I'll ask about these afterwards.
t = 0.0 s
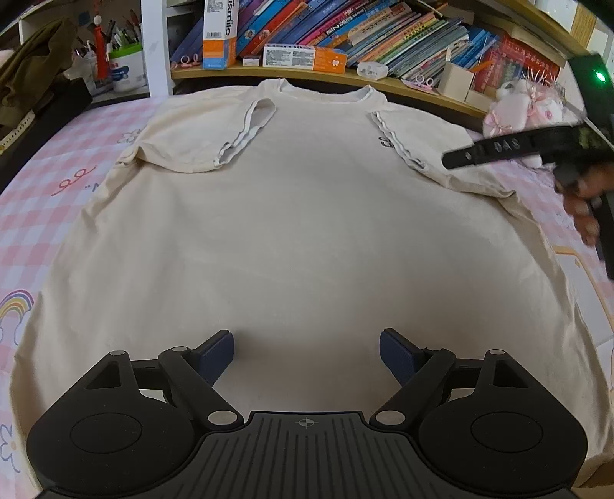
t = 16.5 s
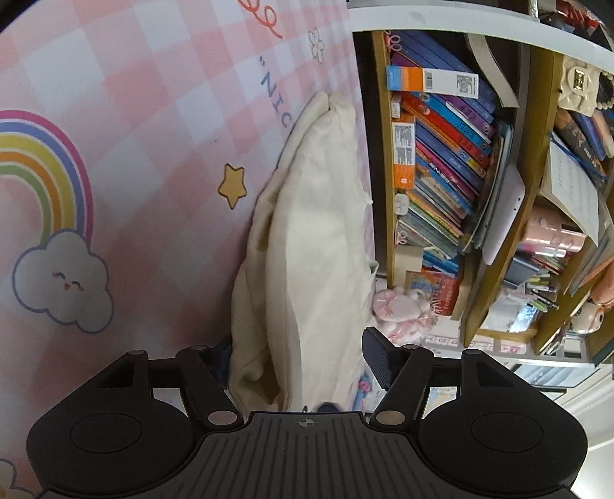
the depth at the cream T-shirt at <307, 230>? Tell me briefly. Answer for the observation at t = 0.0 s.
8.7 in.

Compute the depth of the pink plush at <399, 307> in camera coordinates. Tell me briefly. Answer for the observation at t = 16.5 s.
About 27.8 in from the camera.

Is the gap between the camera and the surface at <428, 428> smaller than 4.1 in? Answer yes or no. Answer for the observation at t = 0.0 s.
yes

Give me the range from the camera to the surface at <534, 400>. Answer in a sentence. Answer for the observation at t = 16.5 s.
That's 2.1 in.

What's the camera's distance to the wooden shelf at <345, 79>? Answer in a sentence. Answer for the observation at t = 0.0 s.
It's roughly 16.6 in from the lens.

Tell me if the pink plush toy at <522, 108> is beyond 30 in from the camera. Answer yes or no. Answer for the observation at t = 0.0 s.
no

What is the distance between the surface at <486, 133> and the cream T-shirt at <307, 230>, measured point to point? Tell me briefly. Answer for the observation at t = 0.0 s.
Around 18.3 in.

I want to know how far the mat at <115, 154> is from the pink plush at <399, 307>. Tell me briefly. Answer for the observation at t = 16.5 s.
28.1 in

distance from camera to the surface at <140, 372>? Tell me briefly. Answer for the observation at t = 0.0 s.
Approximately 3.2 in.

